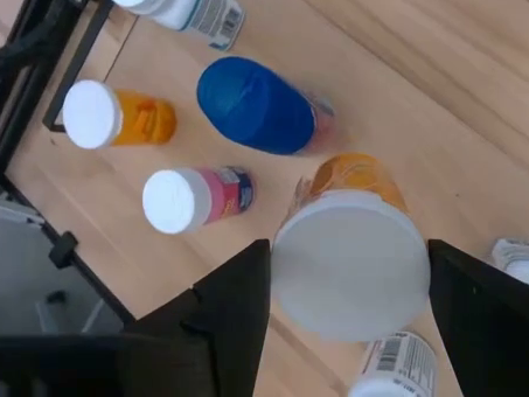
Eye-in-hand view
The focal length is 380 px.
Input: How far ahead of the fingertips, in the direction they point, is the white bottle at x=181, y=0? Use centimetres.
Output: 15 centimetres
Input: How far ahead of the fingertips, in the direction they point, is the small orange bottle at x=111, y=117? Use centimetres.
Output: 15 centimetres
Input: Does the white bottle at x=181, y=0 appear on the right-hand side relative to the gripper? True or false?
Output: false
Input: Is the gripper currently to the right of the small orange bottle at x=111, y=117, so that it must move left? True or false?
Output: true
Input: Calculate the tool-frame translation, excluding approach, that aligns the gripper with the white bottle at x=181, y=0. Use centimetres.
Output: 9 centimetres left, then 8 centimetres up
